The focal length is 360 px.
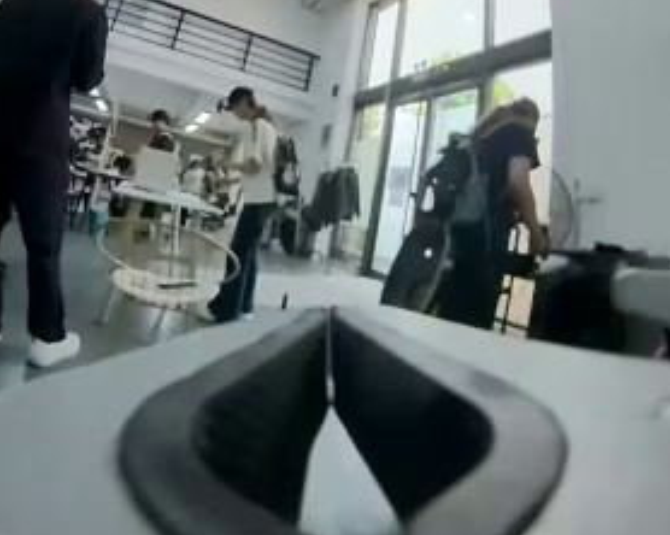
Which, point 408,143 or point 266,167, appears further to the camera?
point 408,143

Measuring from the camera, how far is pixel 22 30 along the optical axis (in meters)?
0.84

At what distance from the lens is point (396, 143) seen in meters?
4.42

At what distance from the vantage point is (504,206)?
1.46m

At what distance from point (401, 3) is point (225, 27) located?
2903mm

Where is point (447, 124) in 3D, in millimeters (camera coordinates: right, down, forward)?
(1274, -1521, 3725)

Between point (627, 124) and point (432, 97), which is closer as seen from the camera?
point (627, 124)

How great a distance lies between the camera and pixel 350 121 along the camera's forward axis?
5061 mm

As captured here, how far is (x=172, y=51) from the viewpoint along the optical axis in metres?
4.43

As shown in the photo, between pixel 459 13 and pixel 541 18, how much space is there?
119.1 centimetres

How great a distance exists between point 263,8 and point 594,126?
542.6 centimetres

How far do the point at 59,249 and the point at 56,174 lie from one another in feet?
0.97

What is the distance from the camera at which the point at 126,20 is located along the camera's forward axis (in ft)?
14.00

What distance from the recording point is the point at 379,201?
4630 millimetres

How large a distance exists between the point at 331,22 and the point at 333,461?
6291 millimetres

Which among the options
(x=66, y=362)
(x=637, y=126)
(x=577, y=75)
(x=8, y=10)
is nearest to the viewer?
(x=8, y=10)

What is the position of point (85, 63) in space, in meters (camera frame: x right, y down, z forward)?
(-0.930, -0.672, 1.009)

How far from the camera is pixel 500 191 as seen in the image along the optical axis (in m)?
1.45

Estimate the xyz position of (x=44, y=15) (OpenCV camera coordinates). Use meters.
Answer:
(-1.060, -0.797, 0.849)

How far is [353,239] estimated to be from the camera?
199.62 inches

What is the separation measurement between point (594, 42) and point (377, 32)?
370.1 centimetres

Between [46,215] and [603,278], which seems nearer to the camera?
[46,215]

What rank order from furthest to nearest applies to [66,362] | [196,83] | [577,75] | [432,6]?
[196,83] > [432,6] > [577,75] > [66,362]
